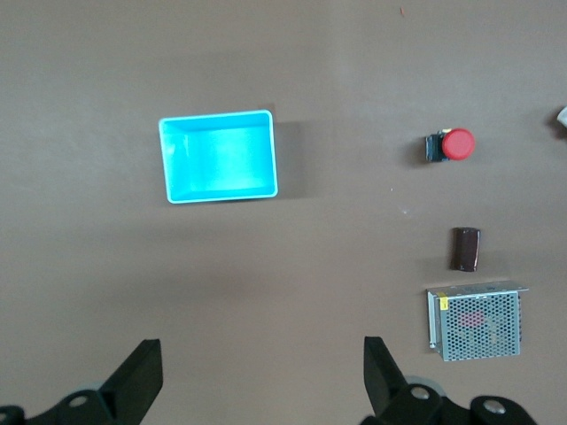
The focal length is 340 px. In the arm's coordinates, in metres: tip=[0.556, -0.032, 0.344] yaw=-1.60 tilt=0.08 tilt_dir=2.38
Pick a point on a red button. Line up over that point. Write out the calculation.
Red button: pixel (457, 145)
Going straight down, the gripper lands at: (292, 221)
Offset right in the picture ~ 0.207 m
Offset up in the picture ~ 0.105 m
Picture right, in the arm's axes = (cos(yaw), sin(yaw)) = (cos(-1.60), sin(-1.60)) = (-0.029, -1.000)
Picture up, in the arm's axes = (-sin(yaw), cos(yaw)) = (1.000, -0.029)
Move = offset right * picture right + offset up * picture up = 0.207 * (-0.029, -1.000) + 0.105 * (1.000, -0.029) = (0.099, -0.210) m
Target = tip + move = (0.556, -0.032) + (0.099, -0.210) = (0.655, -0.242) m
Length of the move = sqrt(0.099**2 + (-0.210)**2) = 0.232 m
Lined up before moving (within 0.02 m)? 0.232 >= 0.02, so no
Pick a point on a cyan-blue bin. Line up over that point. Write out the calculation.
Cyan-blue bin: pixel (219, 157)
Going straight down, the gripper lands at: (292, 221)
Offset right in the picture ~ -0.108 m
Offset up in the picture ~ 0.099 m
Picture right, in the arm's axes = (cos(yaw), sin(yaw)) = (cos(-1.60), sin(-1.60)) = (-0.029, -1.000)
Picture up, in the arm's axes = (-sin(yaw), cos(yaw)) = (1.000, -0.029)
Move = offset right * picture right + offset up * picture up = -0.108 * (-0.029, -1.000) + 0.099 * (1.000, -0.029) = (0.102, 0.105) m
Target = tip + move = (0.556, -0.032) + (0.102, 0.105) = (0.658, 0.073) m
Length of the move = sqrt(0.102**2 + 0.105**2) = 0.146 m
Lined up before moving (within 0.02 m)? 0.146 >= 0.02, so no
